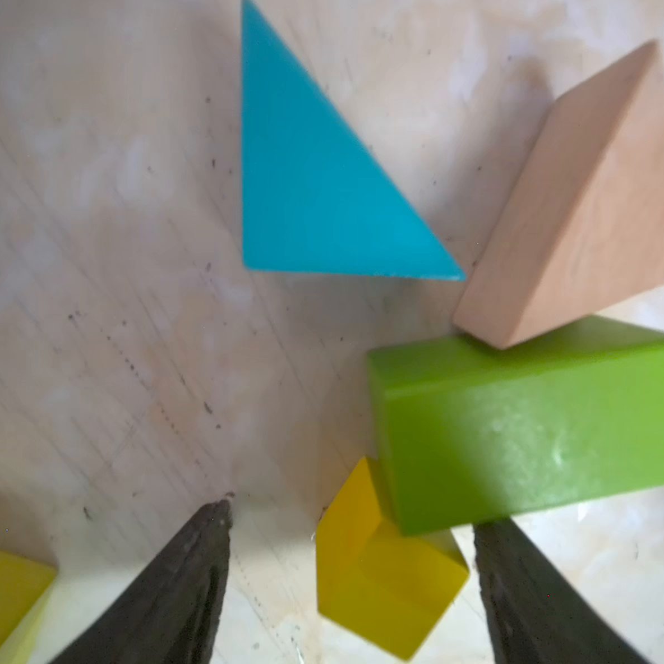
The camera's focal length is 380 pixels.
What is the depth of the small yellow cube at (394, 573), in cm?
8.4
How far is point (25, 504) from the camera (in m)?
0.094
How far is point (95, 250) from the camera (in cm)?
8.7
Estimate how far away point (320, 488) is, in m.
0.101
